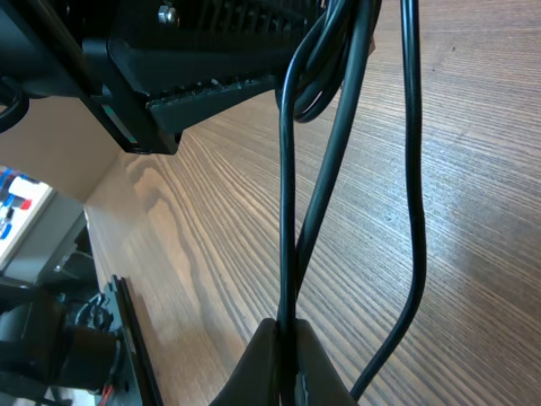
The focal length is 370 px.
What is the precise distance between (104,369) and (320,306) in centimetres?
25.9

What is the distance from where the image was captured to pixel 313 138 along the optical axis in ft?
1.285

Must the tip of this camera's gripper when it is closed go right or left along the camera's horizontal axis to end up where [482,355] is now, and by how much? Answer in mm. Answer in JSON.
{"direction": "right", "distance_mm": 117}

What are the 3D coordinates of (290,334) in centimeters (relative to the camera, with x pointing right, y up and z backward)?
(0.5, -3.1, -8.8)

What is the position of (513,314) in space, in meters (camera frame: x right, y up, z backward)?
(0.138, -0.063, -0.199)

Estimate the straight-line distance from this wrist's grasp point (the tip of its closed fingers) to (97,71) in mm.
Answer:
106

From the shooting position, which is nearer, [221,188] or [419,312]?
[419,312]

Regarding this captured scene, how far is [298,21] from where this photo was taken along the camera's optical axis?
0.137 meters

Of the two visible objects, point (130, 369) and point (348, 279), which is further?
point (130, 369)

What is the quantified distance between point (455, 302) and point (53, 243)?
231.6cm

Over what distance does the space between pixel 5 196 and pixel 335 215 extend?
6.600 ft

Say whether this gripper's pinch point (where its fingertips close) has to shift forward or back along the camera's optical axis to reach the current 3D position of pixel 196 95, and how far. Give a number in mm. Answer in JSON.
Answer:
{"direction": "forward", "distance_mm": 48}

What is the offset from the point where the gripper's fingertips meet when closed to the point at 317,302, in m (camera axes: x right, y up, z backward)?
(0.034, -0.046, -0.201)

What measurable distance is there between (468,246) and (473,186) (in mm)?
44

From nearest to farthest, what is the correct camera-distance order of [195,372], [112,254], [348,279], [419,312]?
[419,312] → [348,279] → [195,372] → [112,254]

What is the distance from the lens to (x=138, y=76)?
0.416 ft

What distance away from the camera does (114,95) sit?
137 millimetres

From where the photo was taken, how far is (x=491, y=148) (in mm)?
250

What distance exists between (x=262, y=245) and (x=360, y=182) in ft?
0.392

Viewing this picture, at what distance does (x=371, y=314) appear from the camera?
259mm

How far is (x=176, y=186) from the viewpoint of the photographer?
0.569 meters

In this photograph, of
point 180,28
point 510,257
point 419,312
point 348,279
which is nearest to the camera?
point 180,28

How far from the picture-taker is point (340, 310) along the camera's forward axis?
0.277 meters

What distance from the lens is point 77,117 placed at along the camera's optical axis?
31.19 inches

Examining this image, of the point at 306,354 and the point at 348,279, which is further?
the point at 348,279

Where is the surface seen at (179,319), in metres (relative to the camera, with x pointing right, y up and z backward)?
(-0.101, -0.131, -0.414)

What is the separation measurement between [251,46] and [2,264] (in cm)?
237.5
